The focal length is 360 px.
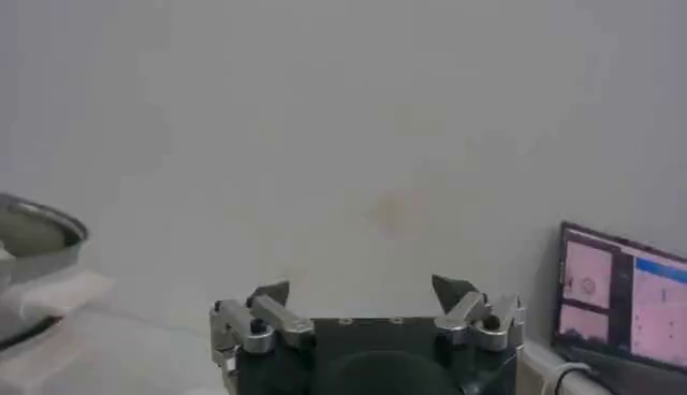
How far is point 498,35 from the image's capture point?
698 mm

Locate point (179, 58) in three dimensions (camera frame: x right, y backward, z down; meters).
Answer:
(-0.302, -0.634, -0.262)

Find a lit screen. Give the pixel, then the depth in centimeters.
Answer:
[623,306], 71.7 centimeters

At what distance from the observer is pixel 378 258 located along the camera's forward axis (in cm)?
69.8

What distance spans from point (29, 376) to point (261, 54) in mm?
561

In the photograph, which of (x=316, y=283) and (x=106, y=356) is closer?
(x=106, y=356)

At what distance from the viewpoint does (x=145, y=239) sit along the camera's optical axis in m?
0.642

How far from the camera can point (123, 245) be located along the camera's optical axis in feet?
2.092

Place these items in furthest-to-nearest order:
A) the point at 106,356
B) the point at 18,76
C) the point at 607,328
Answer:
1. the point at 607,328
2. the point at 18,76
3. the point at 106,356

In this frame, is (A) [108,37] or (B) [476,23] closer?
(A) [108,37]

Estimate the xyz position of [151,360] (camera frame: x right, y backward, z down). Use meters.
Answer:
(-0.303, -0.545, 0.240)

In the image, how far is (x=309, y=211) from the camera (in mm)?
675

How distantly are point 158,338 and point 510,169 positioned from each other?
733mm

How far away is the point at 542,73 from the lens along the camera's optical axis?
71.5cm

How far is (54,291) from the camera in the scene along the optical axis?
0.280 m

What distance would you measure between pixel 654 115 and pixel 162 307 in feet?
3.513

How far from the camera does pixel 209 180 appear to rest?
65.1cm

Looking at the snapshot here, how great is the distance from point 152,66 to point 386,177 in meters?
0.471
